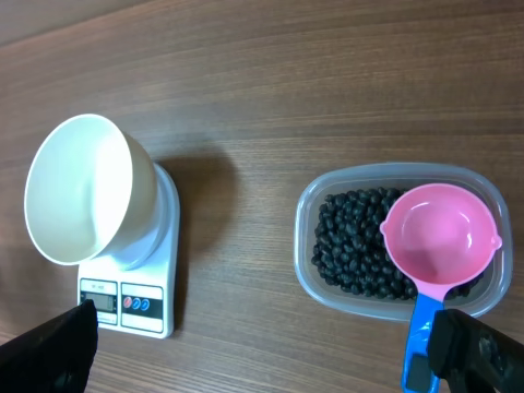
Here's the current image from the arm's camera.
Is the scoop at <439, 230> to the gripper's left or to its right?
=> Right
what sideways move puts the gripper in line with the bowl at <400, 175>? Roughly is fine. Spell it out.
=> Ten centimetres right
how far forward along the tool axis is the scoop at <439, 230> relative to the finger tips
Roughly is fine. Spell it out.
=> Seventeen centimetres
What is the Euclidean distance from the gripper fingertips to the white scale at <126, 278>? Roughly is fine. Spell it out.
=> Thirty-nine centimetres
